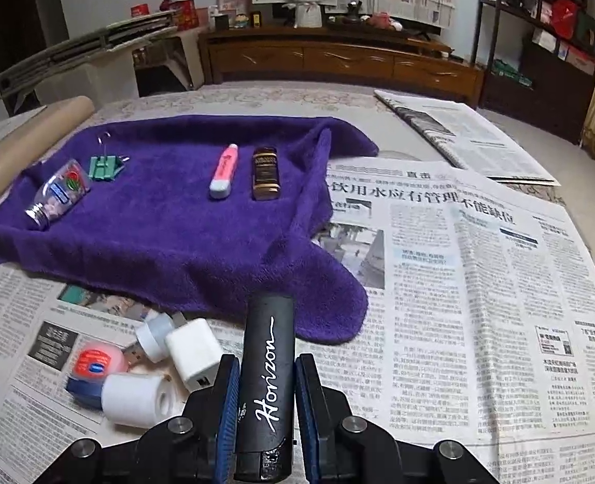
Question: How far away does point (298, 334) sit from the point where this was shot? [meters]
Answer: Approximately 0.174 meters

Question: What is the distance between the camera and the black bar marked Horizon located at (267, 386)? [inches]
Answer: Approximately 3.9 inches

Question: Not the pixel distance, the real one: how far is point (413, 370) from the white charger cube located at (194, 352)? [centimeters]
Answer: Approximately 11.9 centimeters

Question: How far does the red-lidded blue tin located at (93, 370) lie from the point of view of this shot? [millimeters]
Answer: Approximately 135 millimeters

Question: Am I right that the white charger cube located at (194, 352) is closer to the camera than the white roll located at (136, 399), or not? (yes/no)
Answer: No

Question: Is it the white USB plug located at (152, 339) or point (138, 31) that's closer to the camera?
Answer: The white USB plug located at (152, 339)

